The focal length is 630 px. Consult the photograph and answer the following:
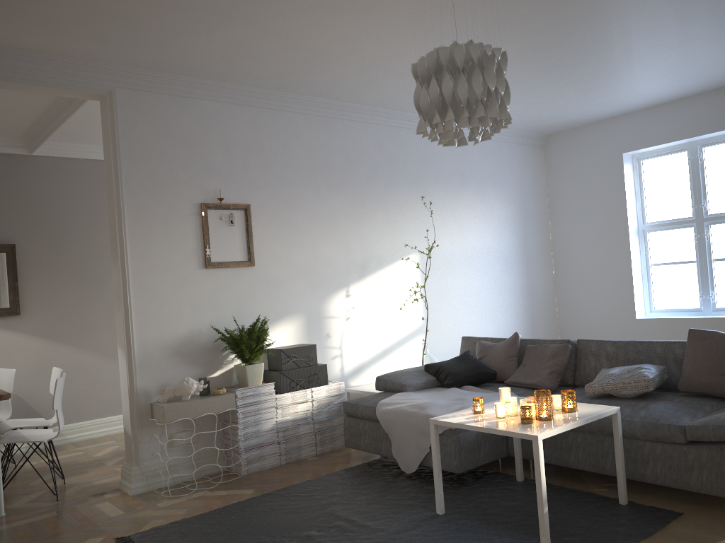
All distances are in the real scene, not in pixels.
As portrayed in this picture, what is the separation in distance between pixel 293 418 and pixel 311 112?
2443 millimetres

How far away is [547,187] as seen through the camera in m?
7.19

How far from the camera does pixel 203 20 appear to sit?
11.5 feet

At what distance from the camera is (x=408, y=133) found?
19.2ft

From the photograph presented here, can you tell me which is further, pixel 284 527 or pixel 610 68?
pixel 610 68

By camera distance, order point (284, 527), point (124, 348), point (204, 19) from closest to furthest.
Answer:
1. point (284, 527)
2. point (204, 19)
3. point (124, 348)

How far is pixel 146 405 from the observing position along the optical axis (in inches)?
164

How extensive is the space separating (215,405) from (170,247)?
1.12 meters

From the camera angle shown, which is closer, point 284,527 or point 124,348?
point 284,527

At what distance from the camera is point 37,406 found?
5663mm

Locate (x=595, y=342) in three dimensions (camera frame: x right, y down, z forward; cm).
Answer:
(162, 43, 437)

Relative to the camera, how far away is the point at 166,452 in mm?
3889

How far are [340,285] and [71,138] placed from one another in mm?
2846

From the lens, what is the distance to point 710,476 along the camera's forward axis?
9.86 feet

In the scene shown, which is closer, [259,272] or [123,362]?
[123,362]

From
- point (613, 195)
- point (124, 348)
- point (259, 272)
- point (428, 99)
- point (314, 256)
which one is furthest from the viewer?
point (613, 195)

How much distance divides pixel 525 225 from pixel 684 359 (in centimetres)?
335

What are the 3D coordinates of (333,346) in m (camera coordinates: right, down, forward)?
(-0.24, 0.54, 5.15)

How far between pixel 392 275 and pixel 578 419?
2.79 metres

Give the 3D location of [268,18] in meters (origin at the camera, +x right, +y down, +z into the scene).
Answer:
(-0.53, -1.49, 3.57)

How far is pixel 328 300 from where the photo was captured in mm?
5150

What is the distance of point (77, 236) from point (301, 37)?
3.32 meters

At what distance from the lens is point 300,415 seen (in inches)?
182
